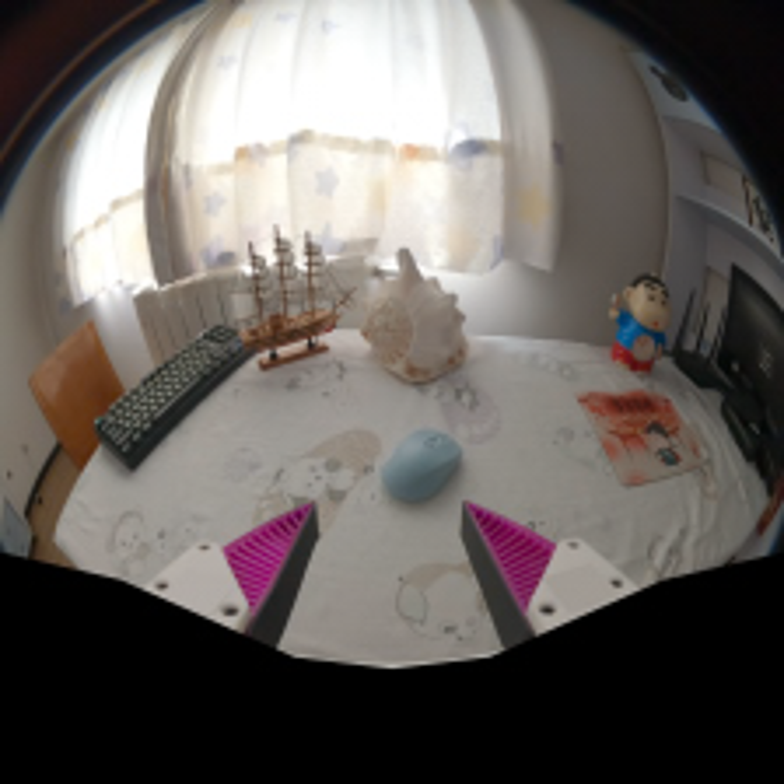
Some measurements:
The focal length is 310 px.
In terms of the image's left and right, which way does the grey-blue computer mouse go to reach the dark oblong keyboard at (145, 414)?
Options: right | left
left
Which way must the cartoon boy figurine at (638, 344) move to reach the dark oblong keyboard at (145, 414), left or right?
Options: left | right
left
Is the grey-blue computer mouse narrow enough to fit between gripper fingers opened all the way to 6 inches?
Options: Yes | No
Yes
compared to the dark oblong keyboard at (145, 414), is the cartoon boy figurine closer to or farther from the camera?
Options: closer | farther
farther
